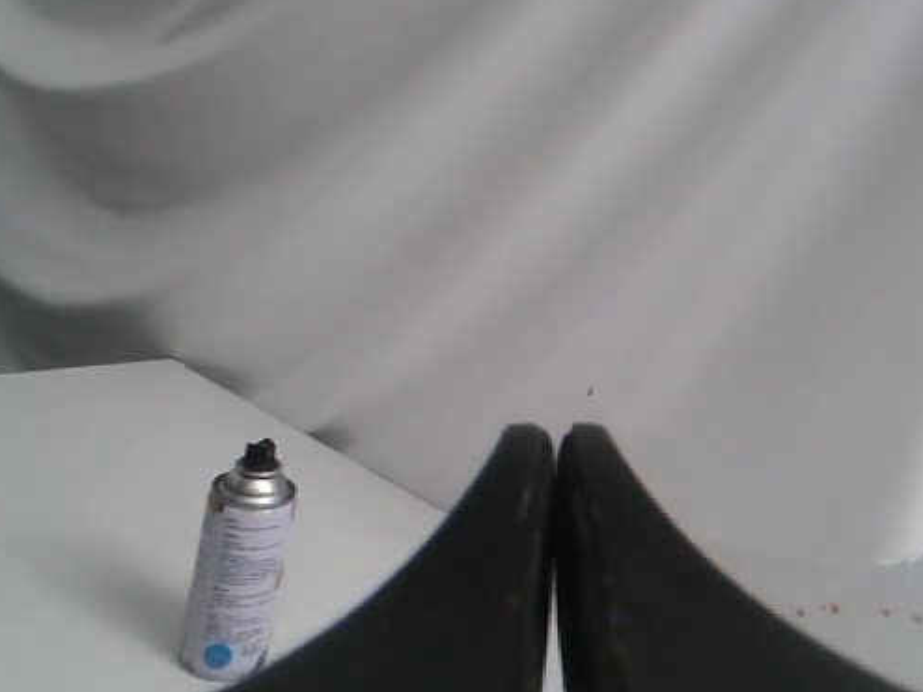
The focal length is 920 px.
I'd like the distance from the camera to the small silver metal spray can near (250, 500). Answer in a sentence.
That's 61.0 centimetres.
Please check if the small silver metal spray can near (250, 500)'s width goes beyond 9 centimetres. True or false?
false
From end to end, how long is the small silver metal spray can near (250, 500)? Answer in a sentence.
It's about 17.0 centimetres long.
